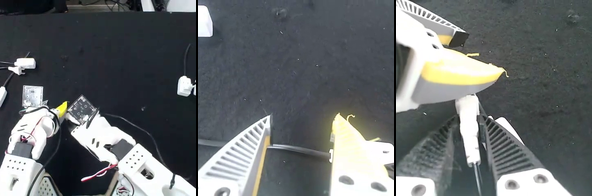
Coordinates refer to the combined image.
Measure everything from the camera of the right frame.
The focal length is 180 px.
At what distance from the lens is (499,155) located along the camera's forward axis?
9.1 centimetres

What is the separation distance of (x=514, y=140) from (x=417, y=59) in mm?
63

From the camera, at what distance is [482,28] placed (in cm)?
23.2

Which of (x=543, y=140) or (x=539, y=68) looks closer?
(x=543, y=140)

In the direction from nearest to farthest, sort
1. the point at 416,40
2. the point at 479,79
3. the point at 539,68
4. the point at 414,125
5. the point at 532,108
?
the point at 416,40 → the point at 479,79 → the point at 414,125 → the point at 532,108 → the point at 539,68

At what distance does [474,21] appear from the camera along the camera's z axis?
23.6cm

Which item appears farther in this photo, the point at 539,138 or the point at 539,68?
the point at 539,68

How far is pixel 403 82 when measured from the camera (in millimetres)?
84

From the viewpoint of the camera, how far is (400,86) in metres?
0.08

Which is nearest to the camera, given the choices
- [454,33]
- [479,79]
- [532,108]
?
[479,79]

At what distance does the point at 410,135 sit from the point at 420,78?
11.0 cm

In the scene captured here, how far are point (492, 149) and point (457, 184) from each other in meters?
0.09

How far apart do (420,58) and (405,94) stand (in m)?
0.02

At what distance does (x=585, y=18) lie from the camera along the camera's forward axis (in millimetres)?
259

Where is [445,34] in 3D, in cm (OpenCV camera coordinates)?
(-3.5, -4.6, 13.2)

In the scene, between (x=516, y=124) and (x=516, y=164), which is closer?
(x=516, y=164)

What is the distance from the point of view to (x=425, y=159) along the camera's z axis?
0.09 metres

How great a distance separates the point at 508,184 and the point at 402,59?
0.219ft

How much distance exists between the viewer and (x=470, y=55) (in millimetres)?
215

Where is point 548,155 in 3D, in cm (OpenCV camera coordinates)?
(5.2, 5.4, 18.1)

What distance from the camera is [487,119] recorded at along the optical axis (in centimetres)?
11.9

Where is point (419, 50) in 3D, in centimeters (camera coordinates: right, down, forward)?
(-3.2, -2.0, 7.7)
